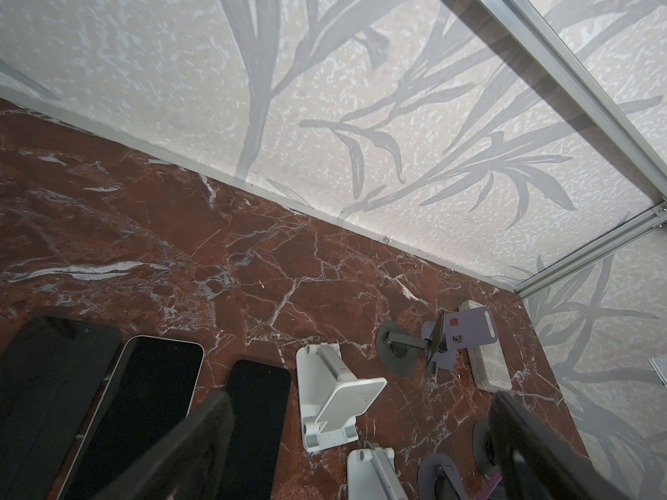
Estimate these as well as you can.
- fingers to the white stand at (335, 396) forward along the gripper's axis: 12.4 cm
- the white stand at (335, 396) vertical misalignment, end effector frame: down 16.1 cm
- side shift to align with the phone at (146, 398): left 20.0 cm
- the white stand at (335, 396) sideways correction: left 2.4 cm
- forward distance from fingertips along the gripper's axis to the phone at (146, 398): 11.2 cm
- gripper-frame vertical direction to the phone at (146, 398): down
